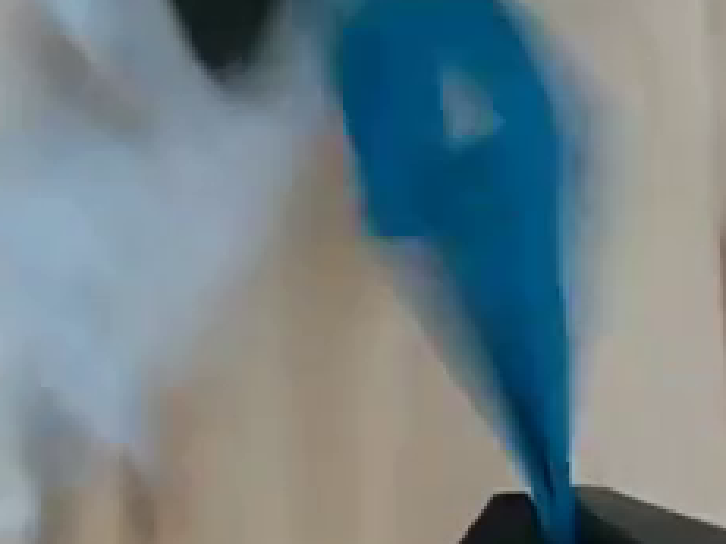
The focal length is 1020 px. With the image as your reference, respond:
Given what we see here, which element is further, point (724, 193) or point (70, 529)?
point (724, 193)

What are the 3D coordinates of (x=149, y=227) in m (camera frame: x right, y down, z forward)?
(-0.038, -0.007, 0.187)

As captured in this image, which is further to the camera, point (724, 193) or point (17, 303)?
point (724, 193)

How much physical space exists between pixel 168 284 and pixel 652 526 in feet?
0.378

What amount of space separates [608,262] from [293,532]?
79 mm

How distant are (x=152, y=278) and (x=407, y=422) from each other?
53 mm

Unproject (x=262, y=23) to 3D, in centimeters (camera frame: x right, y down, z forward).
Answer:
(-1.6, -4.0, 17.0)

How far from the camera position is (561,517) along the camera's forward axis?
0.093m

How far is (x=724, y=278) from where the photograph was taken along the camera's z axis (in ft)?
0.655

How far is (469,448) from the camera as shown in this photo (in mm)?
188

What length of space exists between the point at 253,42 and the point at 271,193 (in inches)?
1.18

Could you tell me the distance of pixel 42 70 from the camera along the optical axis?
0.189 m

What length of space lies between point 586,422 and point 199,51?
0.318ft

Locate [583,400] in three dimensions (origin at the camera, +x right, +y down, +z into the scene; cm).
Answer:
(4.3, 2.5, 19.2)

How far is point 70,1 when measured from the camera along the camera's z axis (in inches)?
7.56

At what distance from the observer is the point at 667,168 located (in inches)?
7.94

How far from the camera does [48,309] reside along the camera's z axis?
0.600 feet

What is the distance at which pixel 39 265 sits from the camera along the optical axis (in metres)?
0.184

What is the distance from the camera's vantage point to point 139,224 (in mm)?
187

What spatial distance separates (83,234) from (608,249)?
98mm
